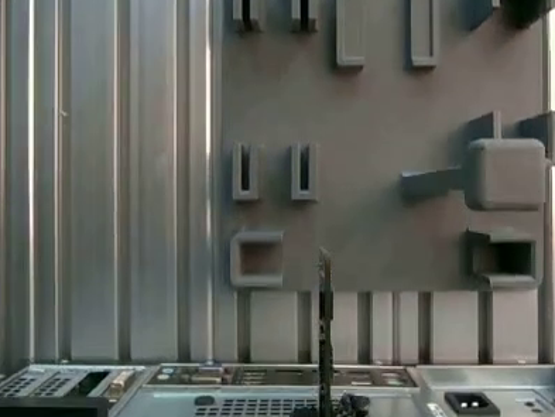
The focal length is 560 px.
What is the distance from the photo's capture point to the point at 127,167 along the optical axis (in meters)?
0.368

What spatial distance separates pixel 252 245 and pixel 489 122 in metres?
0.158

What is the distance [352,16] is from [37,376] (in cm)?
29.2

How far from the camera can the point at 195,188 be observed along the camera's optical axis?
367 millimetres

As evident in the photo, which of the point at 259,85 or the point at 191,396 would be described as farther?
the point at 259,85

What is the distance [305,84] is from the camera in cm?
35.9

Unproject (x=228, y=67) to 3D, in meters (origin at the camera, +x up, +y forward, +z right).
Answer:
(0.091, 0.361, -0.032)

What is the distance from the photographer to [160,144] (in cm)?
36.7

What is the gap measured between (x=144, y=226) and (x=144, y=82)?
94 mm

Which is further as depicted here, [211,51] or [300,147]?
[211,51]

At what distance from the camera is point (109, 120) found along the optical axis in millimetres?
368

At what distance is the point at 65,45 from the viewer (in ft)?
1.205

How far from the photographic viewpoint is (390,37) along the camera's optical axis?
35.7 cm

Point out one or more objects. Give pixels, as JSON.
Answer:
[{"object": "ram", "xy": [324, 300]}]

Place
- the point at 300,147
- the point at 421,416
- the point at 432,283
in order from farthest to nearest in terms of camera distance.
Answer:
the point at 432,283 > the point at 300,147 > the point at 421,416

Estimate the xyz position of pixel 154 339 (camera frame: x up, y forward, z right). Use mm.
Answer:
(-86, 368, -80)

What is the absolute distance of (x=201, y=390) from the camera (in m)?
0.311

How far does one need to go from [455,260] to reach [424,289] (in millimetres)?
27
